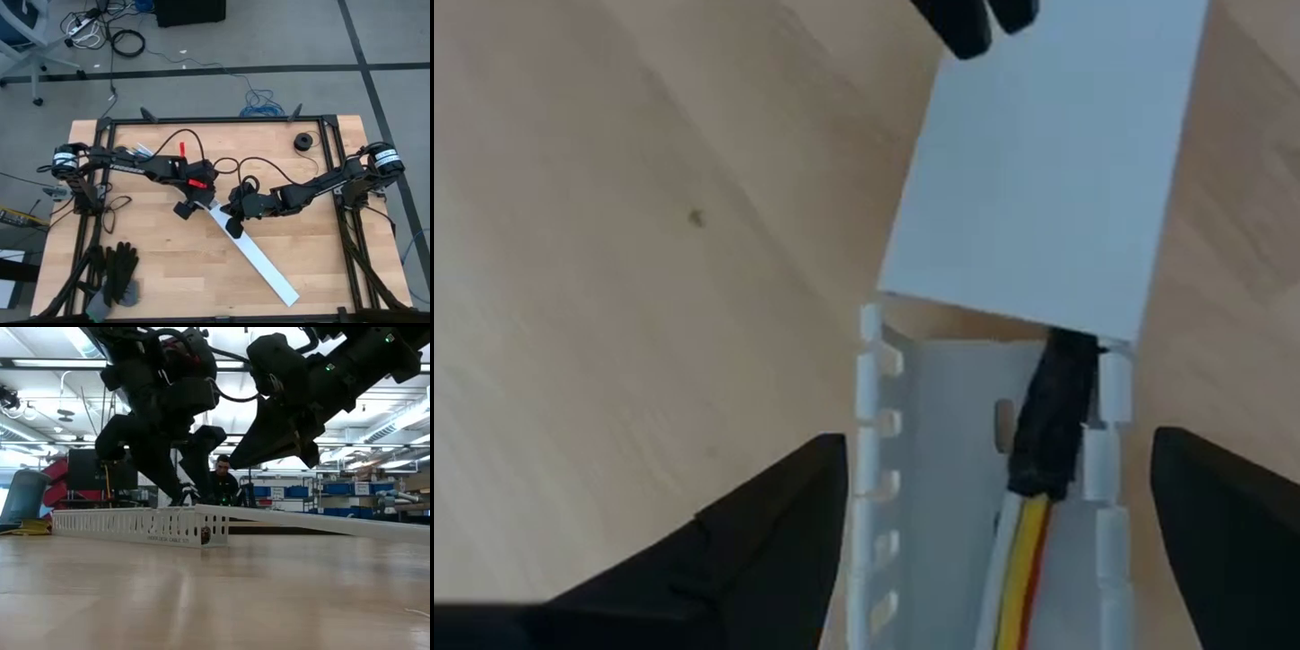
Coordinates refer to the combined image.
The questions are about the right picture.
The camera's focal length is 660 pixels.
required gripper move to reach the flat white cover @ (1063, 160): right by 0.014 m / up by 0.046 m / forward by 0.035 m
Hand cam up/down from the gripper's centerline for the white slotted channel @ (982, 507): down
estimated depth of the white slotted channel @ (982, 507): 0.162 m
